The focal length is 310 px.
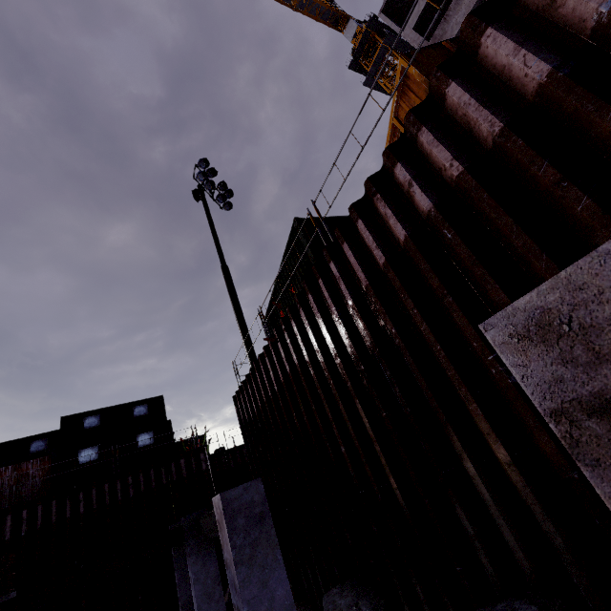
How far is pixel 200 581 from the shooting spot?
723 cm

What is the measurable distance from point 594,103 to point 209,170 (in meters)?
16.3

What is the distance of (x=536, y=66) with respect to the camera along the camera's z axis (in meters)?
2.77

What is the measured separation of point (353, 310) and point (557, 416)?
14.4 feet

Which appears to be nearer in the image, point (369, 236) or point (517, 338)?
point (517, 338)

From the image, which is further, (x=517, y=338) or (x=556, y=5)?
(x=556, y=5)

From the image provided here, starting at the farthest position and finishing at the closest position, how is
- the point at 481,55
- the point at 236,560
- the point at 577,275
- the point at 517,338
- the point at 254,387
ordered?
the point at 254,387 > the point at 236,560 > the point at 481,55 > the point at 517,338 > the point at 577,275

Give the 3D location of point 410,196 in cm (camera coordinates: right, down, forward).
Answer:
(142, -149, 415)

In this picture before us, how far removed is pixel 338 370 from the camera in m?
5.93

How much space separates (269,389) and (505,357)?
8098 mm

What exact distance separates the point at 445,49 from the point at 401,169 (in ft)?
8.61

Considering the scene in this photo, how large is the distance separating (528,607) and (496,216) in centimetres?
390

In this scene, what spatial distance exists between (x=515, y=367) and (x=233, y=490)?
442 cm

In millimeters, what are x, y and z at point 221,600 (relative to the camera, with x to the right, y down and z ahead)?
(-1989, 6933, 7191)

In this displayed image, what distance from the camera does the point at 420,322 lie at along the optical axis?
13.3 feet

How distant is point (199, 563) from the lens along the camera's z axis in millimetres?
7402

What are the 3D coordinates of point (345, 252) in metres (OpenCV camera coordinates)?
(0.71, -0.94, 5.44)

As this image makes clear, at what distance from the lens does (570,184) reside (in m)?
2.63

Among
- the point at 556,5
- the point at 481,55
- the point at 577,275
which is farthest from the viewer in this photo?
the point at 481,55

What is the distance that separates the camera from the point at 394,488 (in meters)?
4.71

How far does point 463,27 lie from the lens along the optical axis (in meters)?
3.29

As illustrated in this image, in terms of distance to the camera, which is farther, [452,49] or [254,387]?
[254,387]

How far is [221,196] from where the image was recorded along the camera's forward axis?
654 inches
